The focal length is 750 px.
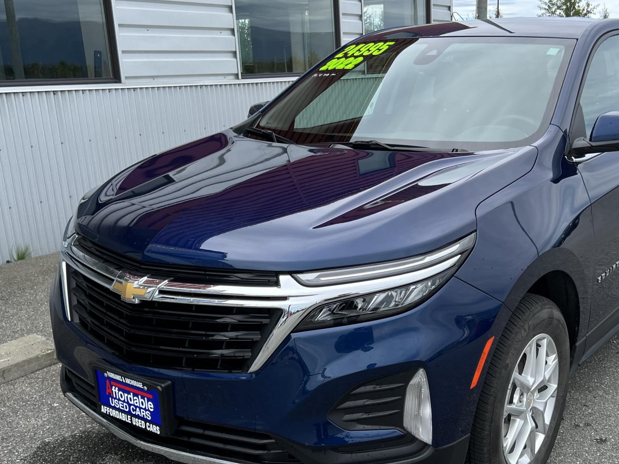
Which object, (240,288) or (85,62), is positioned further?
(85,62)

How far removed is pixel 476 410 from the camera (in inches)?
92.6

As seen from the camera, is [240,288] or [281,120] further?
[281,120]

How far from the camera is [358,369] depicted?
2.14 metres

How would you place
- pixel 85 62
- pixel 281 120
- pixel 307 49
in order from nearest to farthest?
pixel 281 120 < pixel 85 62 < pixel 307 49

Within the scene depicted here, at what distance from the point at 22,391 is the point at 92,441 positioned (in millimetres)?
763

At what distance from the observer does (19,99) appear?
20.4 ft

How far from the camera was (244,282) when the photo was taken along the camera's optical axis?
87.8 inches

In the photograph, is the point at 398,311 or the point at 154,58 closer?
the point at 398,311

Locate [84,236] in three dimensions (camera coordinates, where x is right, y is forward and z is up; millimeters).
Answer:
(-807, 2800, -20)

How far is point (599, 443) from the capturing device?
3.12 meters

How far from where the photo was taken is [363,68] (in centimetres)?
389

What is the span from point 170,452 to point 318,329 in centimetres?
70

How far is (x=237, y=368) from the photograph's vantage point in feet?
7.37

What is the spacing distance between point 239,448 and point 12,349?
2443 mm

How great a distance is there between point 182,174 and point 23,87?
379cm

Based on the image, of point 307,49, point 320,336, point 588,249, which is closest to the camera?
point 320,336

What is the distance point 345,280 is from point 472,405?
59 cm

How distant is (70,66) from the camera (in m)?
6.76

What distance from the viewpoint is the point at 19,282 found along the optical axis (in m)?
5.69

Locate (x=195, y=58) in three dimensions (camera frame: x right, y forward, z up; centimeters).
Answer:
(-112, 778, 172)

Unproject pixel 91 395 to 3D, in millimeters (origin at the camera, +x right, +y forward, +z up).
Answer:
(-779, 2738, -590)

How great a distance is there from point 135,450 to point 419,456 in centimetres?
155
